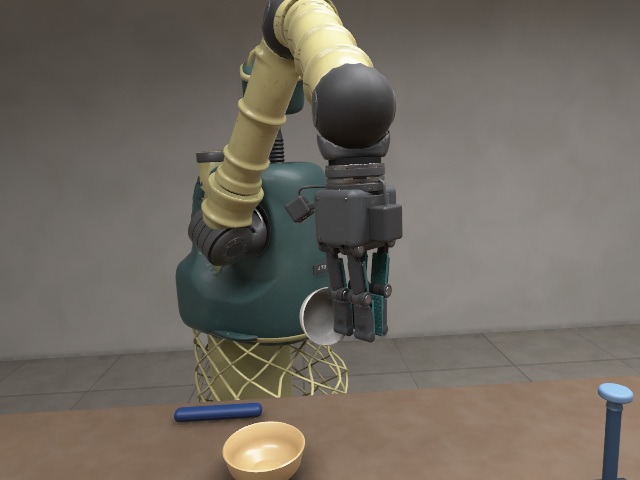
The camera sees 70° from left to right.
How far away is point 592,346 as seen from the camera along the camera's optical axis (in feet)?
9.189

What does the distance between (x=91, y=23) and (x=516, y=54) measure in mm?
2546

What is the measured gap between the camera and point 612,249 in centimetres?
302.5

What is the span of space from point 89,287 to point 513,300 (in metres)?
2.783

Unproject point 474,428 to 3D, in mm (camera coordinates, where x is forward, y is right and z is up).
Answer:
(770, 260, -318)

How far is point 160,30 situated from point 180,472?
2.659 metres

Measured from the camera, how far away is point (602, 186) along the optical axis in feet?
9.683

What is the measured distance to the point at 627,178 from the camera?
9.673 ft

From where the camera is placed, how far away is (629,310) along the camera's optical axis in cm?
310.2

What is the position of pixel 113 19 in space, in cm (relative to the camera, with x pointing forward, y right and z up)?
(267.7, -121.0, 129.2)

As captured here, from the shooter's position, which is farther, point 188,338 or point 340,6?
point 188,338

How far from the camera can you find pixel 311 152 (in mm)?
2848

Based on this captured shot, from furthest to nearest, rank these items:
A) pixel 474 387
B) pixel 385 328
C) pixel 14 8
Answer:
1. pixel 14 8
2. pixel 474 387
3. pixel 385 328

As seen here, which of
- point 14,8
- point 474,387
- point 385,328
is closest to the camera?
point 385,328

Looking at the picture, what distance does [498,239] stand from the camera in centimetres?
298.5

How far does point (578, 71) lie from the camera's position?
2.824 metres

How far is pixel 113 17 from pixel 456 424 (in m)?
2.878

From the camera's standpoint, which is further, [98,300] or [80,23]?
[98,300]

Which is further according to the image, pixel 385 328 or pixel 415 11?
pixel 415 11

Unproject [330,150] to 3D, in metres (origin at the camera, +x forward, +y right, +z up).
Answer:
(0.465, 0.011, 0.091)

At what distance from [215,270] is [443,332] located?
7.123 feet

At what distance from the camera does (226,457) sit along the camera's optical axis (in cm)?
65.0

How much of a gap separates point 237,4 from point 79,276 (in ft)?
6.387
